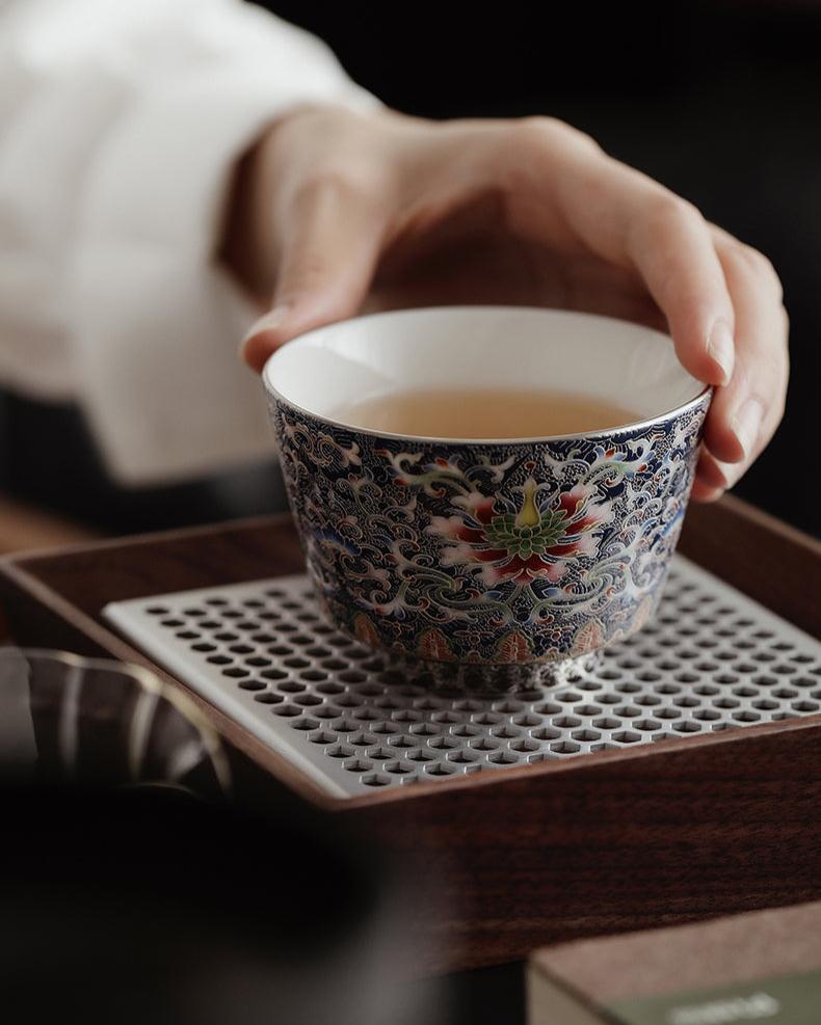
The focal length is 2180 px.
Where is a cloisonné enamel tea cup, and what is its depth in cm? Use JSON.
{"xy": [487, 500], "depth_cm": 39.9}
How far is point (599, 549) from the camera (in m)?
0.41
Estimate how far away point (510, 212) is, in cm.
54.7
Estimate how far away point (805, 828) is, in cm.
40.3
